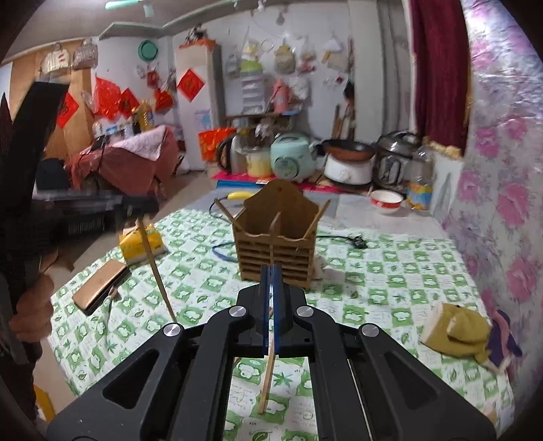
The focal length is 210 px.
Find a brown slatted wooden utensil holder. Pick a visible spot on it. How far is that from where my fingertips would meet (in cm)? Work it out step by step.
Where the fingertips would meet: at (273, 275), depth ≈ 12.9 cm
Brown slatted wooden utensil holder: at (274, 228), depth ≈ 35.1 cm
Forward = object depth - fingertip depth = 35.1 - 12.9 = 22.2 cm
Right of the fingertips ≈ 0.3 cm
Down from the fingertips ≈ -1.8 cm
Total distance = sqrt(forward^2 + right^2 + down^2) = sqrt(22.2^2 + 0.3^2 + (-1.8)^2) = 22.3 cm
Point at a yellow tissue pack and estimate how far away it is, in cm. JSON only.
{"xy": [131, 244], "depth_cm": 42.5}
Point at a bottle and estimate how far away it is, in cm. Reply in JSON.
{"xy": [421, 186], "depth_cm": 60.2}
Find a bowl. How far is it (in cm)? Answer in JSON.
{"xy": [385, 201], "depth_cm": 64.9}
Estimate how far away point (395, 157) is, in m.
0.736
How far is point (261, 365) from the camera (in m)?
0.243
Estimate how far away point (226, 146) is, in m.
1.087
